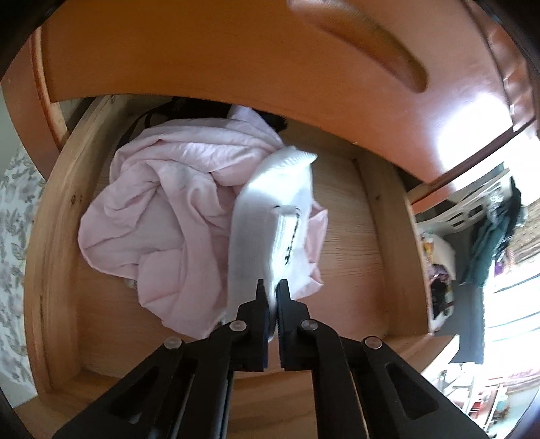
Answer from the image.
closer to viewer point <376, 216> vs the crumpled pink garment at pixel <162, 222>	The crumpled pink garment at pixel <162, 222>
point <146, 111>-point <362, 189> closer to camera	Point <146, 111>
depth at point <427, 228>	62.3 centimeters
depth at point <300, 270>	16.3 centimeters
nearer the camera, point <411, 88> or point <109, 153>	Point <411, 88>
direct distance point <362, 189>–the crumpled pink garment at pixel <162, 222>	27.9 centimeters
d(point <376, 216>, point <300, 270>)	18.0 centimeters
